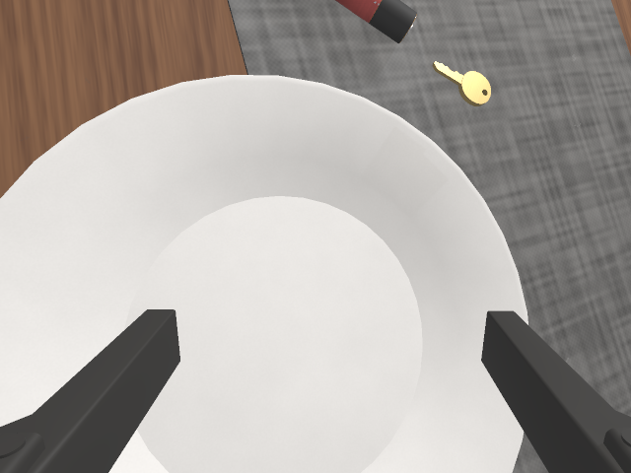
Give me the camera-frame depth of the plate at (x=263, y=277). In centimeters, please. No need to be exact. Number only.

19

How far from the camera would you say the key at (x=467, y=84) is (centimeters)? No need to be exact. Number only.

24

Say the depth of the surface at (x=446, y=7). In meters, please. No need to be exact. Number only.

0.25

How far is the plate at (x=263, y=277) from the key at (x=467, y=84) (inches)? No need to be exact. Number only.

7

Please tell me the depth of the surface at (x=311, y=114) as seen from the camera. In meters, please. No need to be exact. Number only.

0.19

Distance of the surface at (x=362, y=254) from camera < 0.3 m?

Yes

